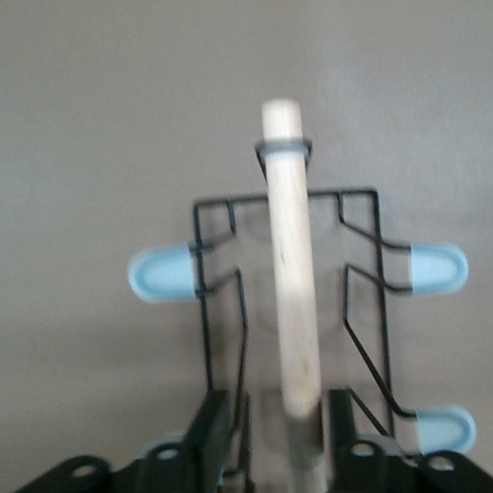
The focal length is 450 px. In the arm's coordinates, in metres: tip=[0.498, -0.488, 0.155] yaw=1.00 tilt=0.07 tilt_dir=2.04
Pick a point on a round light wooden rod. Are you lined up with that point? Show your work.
Round light wooden rod: pixel (286, 186)
Where the gripper would land: (278, 414)
Error right in the image ≈ 0.004 m
Error up in the image ≈ 0.082 m
Image right, in the arm's axes = (cos(yaw), sin(yaw)) = (cos(1.00), sin(1.00)) = (0.540, 0.841)
Image up, in the arm's axes = (-sin(yaw), cos(yaw)) = (-0.841, 0.540)
Move = error right · image right + error up · image up = 0.004 · (0.540, 0.841) + 0.082 · (-0.841, 0.540) = (-0.067, 0.048) m
Target = tip + move = (0.498, -0.488) + (-0.067, 0.048) = (0.431, -0.440) m
Length of the move = √((-0.067)² + 0.048²) = 0.082 m
Lined up (within 0.02 m)? 0.082 ≥ 0.02, so no
